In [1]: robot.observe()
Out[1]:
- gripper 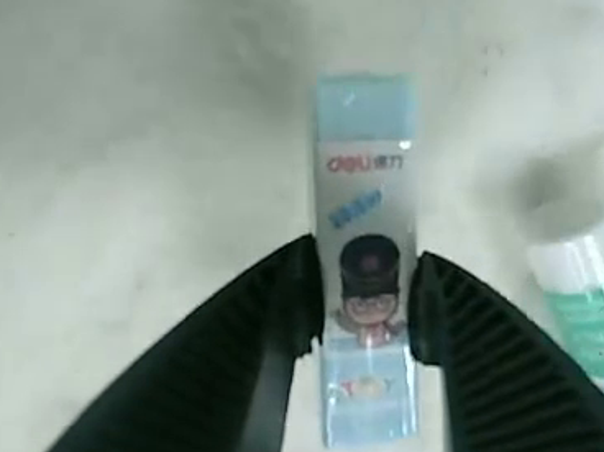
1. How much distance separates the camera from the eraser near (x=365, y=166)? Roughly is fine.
About 13 cm.
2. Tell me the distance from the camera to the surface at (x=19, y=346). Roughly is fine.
About 17 cm.
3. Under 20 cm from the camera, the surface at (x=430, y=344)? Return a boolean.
True
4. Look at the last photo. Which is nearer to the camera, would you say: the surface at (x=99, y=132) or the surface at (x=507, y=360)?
The surface at (x=507, y=360).
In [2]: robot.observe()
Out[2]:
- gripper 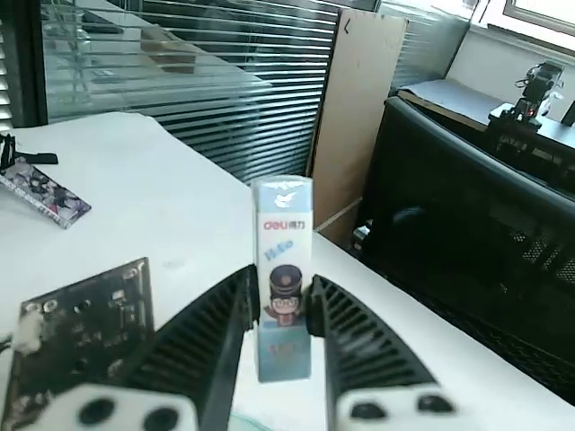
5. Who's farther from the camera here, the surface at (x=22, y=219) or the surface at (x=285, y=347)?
The surface at (x=22, y=219).
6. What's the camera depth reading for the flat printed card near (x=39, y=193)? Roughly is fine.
About 48 cm.
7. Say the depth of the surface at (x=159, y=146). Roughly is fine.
About 68 cm.
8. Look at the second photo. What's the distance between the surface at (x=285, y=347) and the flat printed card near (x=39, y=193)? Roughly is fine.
About 47 cm.
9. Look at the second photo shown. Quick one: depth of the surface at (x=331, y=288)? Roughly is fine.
About 13 cm.
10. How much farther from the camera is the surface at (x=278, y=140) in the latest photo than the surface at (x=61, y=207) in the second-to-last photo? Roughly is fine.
99 cm.
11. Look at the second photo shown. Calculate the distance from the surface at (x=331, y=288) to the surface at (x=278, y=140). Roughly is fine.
About 105 cm.
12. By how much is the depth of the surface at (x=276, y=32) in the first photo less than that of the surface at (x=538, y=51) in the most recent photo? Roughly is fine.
137 cm.
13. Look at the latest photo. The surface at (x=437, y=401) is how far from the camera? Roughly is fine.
About 8 cm.
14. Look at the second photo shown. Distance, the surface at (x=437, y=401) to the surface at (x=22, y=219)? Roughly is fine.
About 51 cm.
